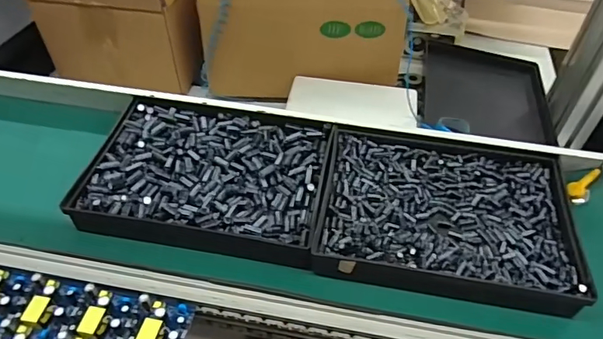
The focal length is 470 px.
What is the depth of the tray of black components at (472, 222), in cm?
44.4
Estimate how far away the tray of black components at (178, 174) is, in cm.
46.9
